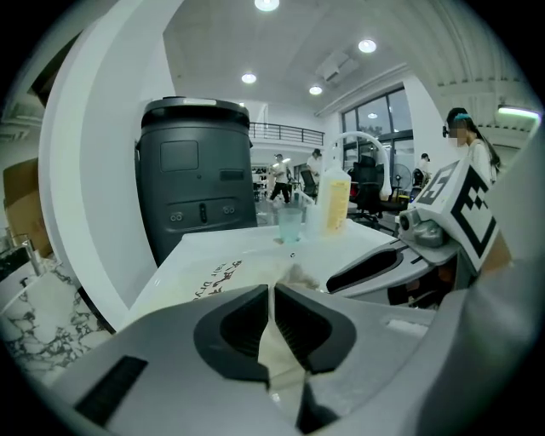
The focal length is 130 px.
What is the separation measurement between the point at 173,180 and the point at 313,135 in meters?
6.82

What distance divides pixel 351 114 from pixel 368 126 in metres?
1.13

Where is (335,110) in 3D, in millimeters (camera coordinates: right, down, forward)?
(2936, -5010, 4475)

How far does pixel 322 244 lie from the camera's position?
40.3 cm

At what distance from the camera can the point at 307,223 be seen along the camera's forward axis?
0.42m

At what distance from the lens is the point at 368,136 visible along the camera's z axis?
0.918 feet

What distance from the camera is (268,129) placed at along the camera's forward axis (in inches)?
195.74

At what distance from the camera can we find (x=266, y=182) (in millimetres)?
5544

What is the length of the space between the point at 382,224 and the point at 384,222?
0.07 metres

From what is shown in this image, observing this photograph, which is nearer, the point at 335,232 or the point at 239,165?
the point at 335,232

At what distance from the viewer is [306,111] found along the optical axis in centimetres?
487.7

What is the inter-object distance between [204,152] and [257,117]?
588.4cm

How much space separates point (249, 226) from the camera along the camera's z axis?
26.29 inches

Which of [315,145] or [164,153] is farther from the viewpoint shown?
[315,145]

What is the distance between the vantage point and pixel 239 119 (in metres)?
0.49

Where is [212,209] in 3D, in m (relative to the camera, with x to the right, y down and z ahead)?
(-0.259, -0.046, 0.533)

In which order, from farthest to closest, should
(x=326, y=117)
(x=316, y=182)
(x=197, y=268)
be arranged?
(x=326, y=117)
(x=316, y=182)
(x=197, y=268)

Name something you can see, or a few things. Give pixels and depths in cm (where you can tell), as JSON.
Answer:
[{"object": "dark grey bin", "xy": [200, 179], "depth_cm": 48.0}, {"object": "bag", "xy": [213, 277]}]
